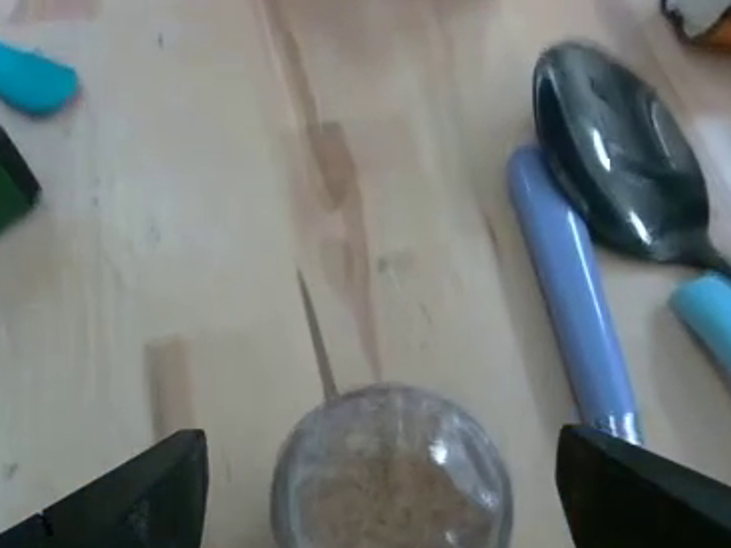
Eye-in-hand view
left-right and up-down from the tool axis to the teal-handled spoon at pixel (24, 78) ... Left 4in / up 3in.
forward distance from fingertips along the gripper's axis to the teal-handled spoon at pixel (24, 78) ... 5in.
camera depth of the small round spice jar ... 4in.
